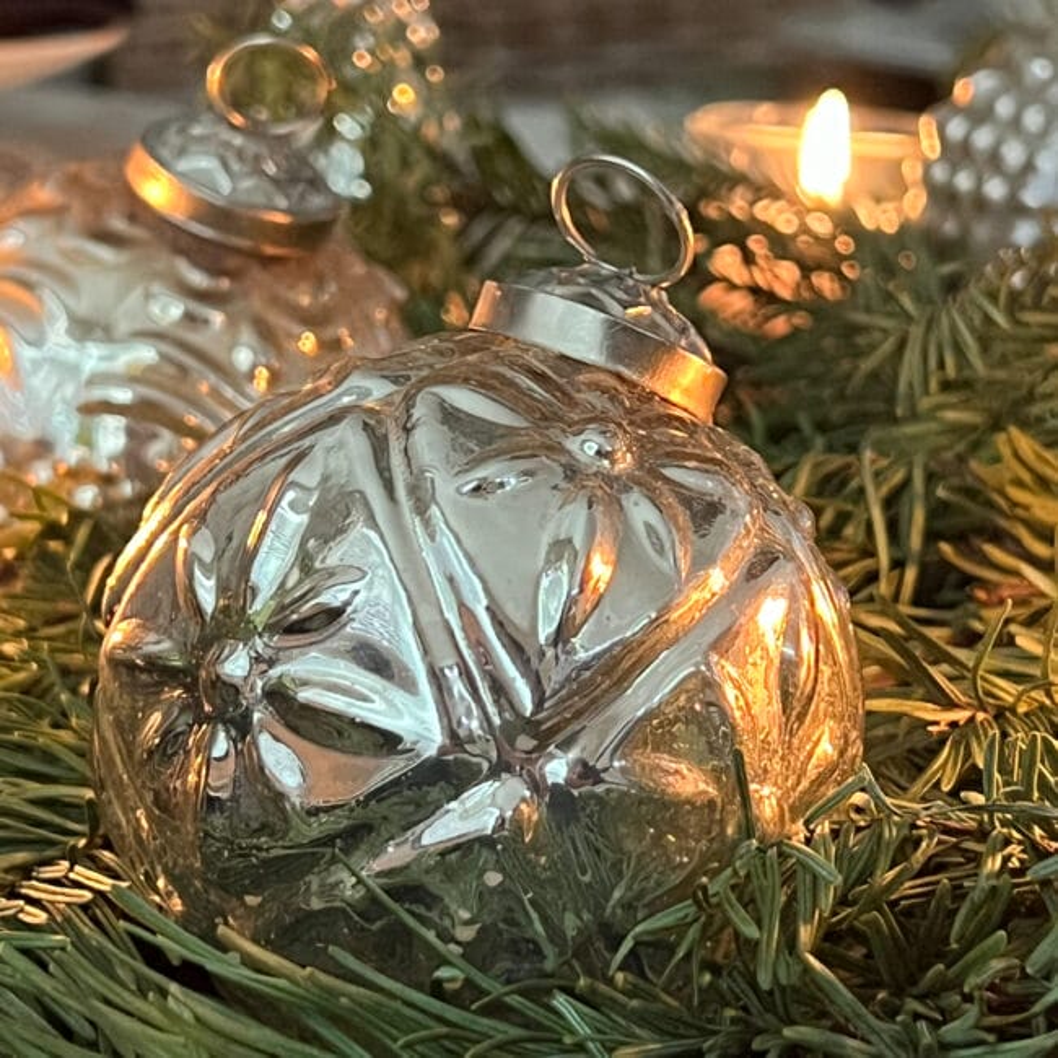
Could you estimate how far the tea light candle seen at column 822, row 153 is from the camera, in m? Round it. 0.39 metres
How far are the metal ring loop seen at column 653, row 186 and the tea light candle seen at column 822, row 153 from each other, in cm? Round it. 16 centimetres
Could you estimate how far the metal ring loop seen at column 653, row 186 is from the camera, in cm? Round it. 24 centimetres
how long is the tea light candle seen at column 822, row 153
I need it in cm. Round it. 4 centimetres
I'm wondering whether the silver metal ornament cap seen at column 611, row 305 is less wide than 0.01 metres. no
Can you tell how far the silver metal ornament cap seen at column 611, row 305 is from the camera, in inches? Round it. 9 inches
